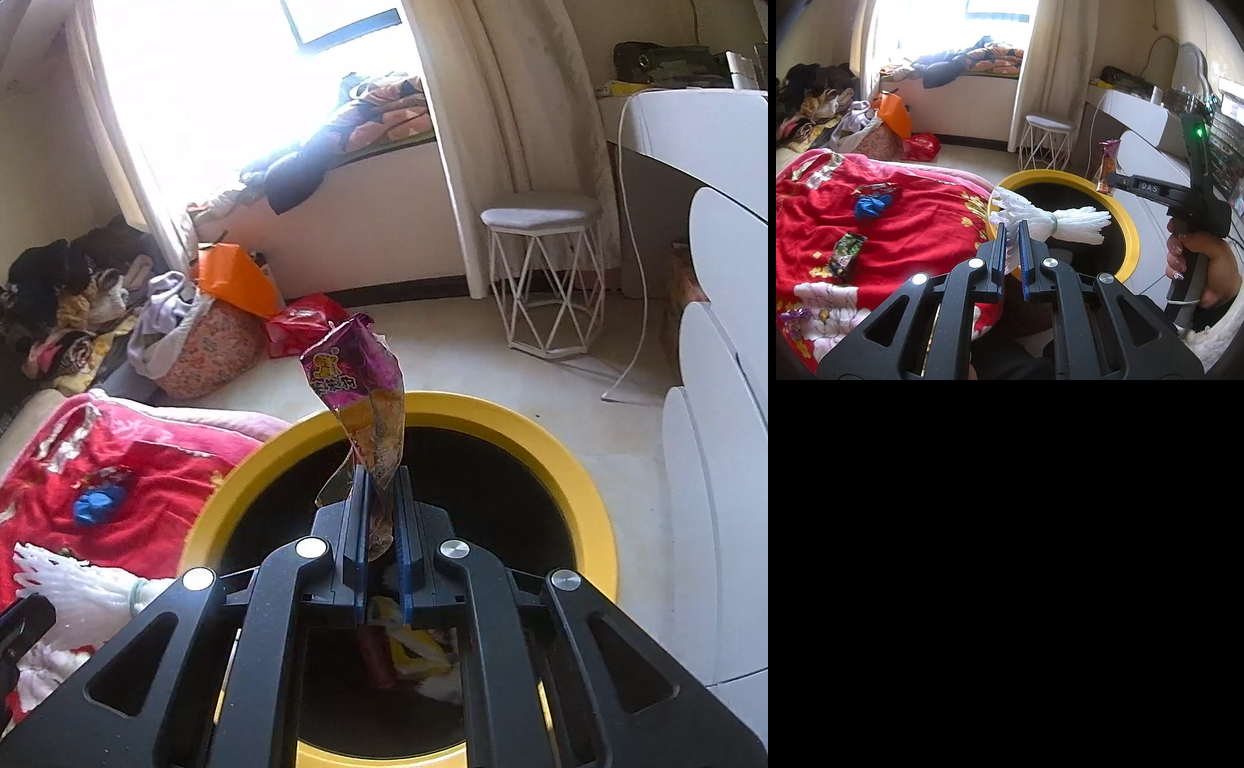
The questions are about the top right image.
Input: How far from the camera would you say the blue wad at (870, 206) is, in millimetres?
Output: The depth is 213 millimetres.
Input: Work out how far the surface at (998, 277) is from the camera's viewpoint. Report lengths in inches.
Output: 2.8 inches from the camera.
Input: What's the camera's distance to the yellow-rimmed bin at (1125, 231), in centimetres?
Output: Depth: 27.5 centimetres.
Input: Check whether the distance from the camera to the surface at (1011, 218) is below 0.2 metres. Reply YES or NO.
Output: YES
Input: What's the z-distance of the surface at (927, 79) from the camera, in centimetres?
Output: The camera is 120.9 centimetres from the surface at (927, 79).
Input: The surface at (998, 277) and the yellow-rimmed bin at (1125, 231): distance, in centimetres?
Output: They're about 30.3 centimetres apart.
